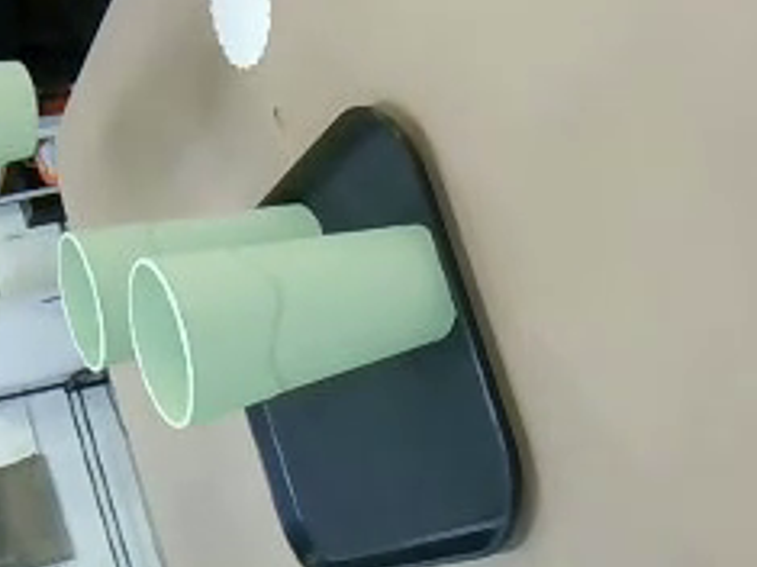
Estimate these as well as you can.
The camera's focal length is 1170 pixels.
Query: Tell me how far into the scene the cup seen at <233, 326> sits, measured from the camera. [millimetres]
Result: I'd say 546 millimetres.
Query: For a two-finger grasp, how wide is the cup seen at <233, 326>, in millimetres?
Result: Close to 69 millimetres.
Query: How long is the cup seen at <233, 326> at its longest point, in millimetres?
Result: It measures roughly 167 millimetres.
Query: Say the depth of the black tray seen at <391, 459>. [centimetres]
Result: Approximately 73.2 centimetres.
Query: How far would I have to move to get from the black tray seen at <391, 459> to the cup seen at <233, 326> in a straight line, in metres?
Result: Around 0.210 metres.
